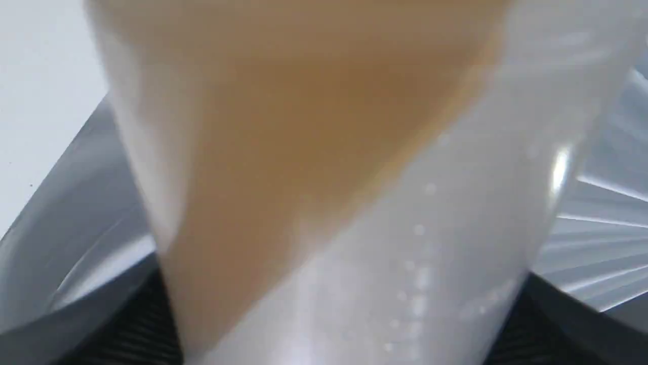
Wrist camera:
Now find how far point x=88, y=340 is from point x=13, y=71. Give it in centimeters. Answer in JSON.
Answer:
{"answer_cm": 27.7}
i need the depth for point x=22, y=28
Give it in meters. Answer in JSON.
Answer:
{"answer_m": 0.262}
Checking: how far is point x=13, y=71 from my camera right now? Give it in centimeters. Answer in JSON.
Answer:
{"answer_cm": 28.3}
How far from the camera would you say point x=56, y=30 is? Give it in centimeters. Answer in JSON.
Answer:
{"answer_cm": 28.5}
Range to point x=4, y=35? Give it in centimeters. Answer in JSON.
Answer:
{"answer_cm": 25.5}
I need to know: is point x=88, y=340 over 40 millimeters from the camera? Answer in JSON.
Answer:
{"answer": true}
